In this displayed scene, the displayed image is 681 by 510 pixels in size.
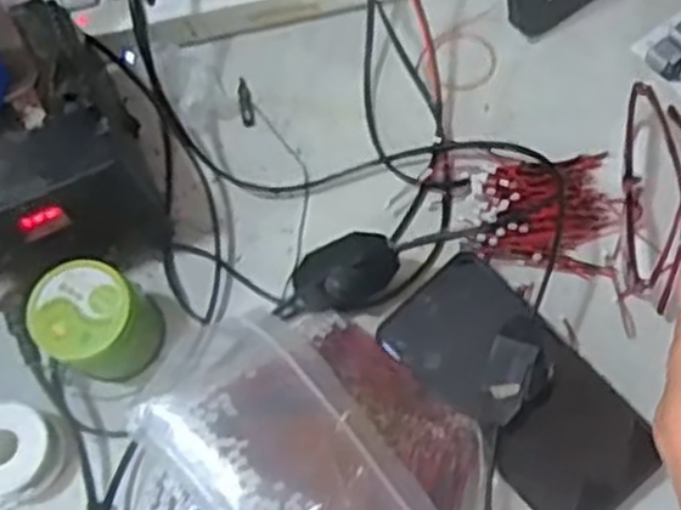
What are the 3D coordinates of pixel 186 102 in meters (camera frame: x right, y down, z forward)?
(-0.097, -0.097, 0.622)

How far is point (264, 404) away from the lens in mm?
446

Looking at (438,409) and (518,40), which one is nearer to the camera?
(438,409)

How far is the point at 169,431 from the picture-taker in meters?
0.44

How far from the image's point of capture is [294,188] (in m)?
0.59

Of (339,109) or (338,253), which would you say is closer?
(338,253)

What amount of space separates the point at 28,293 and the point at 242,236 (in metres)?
0.13

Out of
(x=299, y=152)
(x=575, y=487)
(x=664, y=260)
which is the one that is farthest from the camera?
(x=299, y=152)

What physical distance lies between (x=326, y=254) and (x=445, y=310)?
7.5cm

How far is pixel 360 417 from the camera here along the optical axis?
18.03 inches

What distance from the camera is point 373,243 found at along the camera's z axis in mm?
523

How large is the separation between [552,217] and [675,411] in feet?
0.76

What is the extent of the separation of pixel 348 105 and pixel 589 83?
0.16m

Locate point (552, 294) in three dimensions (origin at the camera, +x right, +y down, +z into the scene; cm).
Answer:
(12.7, 2.3, 54.2)

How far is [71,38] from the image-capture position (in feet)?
1.90

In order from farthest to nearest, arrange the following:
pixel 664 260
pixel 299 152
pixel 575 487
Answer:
pixel 299 152, pixel 664 260, pixel 575 487

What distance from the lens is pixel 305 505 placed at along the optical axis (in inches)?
16.64

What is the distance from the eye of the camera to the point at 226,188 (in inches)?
23.42

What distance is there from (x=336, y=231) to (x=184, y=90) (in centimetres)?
14.3

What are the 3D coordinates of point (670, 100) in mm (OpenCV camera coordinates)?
(211, -99, 577)

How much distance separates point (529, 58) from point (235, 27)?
19.6 centimetres

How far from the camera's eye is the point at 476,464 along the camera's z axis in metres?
0.48

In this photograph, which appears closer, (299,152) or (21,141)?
(21,141)
